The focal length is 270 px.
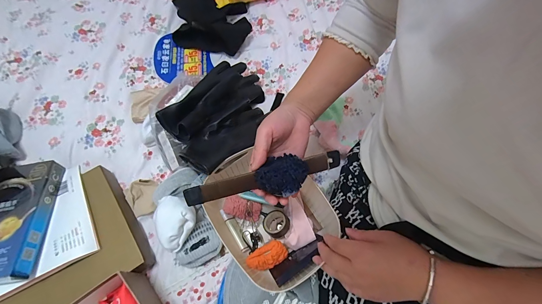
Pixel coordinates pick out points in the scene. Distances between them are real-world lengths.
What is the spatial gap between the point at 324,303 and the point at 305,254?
0.262ft

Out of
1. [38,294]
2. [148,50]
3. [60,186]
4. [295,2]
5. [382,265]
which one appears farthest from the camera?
[295,2]

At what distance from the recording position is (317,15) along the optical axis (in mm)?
726

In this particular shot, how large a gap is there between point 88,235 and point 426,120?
50.0 centimetres

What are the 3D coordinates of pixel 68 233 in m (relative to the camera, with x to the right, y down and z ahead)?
(-0.325, 0.131, 0.434)

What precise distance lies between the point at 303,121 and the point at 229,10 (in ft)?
1.52

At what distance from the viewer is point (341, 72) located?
0.38 metres

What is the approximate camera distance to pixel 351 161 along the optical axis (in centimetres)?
47.7

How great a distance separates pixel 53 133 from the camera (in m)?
0.56

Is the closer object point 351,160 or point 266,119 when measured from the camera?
point 266,119

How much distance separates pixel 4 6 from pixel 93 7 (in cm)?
24.6

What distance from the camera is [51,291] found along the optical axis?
418 millimetres

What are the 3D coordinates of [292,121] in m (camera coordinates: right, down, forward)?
(0.030, -0.043, 0.377)

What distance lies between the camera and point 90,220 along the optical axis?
451 millimetres

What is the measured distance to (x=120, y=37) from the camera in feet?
2.21

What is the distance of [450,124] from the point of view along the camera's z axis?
208 millimetres

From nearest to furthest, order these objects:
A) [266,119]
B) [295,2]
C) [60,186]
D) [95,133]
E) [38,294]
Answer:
1. [266,119]
2. [38,294]
3. [60,186]
4. [95,133]
5. [295,2]

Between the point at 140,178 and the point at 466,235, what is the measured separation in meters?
0.52

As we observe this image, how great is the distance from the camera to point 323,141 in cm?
56.4

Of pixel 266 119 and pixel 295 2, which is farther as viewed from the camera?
pixel 295 2

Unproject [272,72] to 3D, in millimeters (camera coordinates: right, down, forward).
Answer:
(4, -189, 641)

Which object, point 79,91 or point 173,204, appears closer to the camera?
point 173,204

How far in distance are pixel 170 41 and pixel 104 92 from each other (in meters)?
0.20
